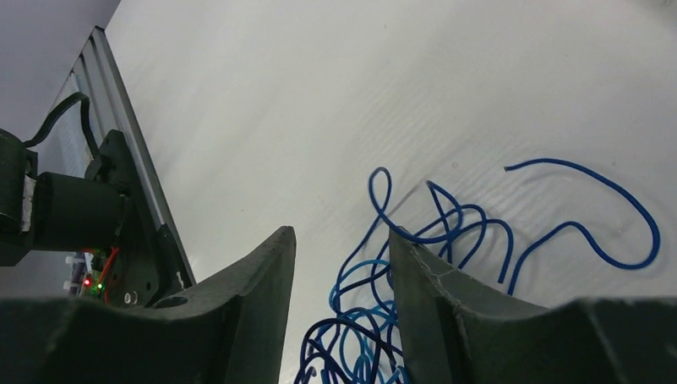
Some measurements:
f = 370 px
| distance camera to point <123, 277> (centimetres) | 29.7 |
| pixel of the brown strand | Not in view |
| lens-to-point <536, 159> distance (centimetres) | 14.8 |
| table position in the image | <325, 88> |
